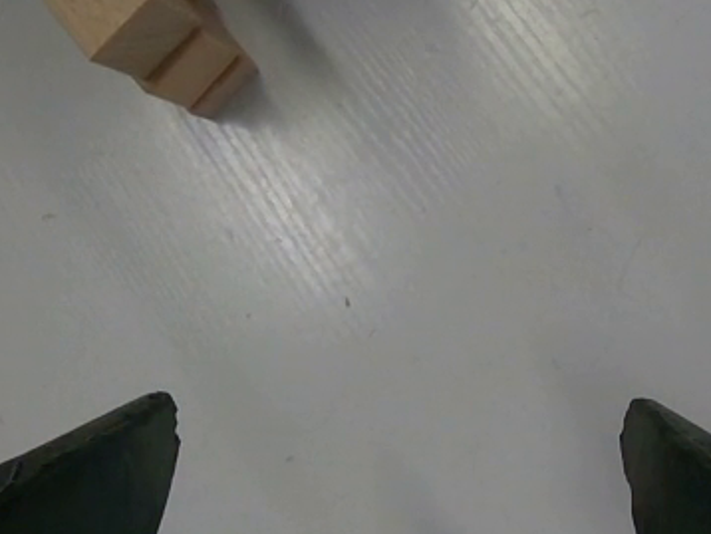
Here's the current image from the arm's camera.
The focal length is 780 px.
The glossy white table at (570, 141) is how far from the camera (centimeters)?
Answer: Close to 27.8cm.
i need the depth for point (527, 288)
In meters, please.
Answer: 0.283m or so.
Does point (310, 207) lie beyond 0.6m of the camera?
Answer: no
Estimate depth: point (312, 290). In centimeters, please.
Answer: Roughly 30.8cm.
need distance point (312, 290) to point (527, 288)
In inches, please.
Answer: I'd say 3.3in.
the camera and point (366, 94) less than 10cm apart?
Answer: no
